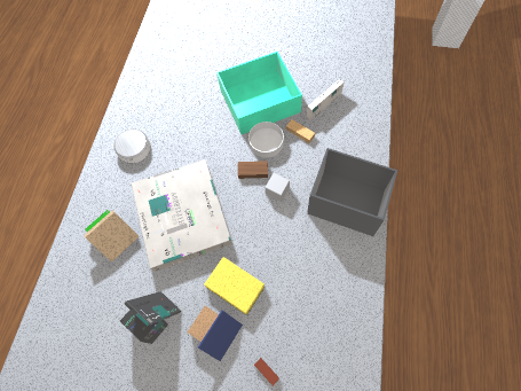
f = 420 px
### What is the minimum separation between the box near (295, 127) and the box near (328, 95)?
3.4 centimeters.

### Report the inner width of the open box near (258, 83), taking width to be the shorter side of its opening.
15.0 centimeters.

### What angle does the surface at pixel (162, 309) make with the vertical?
22 degrees.

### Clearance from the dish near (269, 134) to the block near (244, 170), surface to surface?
1.9 centimeters.

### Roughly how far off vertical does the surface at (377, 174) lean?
0 degrees.

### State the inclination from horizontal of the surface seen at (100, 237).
42 degrees.

